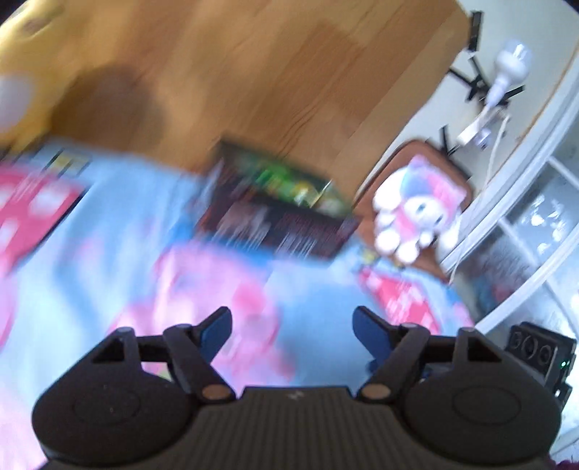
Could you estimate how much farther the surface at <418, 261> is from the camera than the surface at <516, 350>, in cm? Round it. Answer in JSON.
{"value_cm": 41}
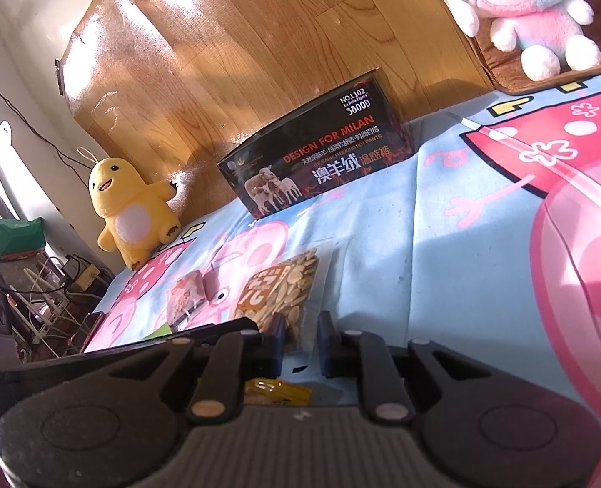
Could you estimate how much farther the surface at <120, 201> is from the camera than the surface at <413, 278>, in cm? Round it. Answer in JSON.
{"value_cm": 34}
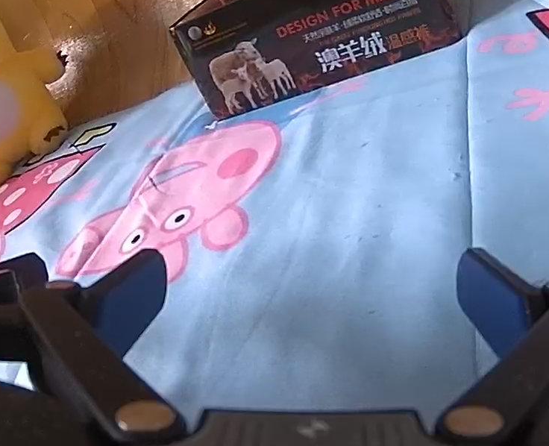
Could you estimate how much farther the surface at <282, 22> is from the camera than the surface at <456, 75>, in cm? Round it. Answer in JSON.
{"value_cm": 6}
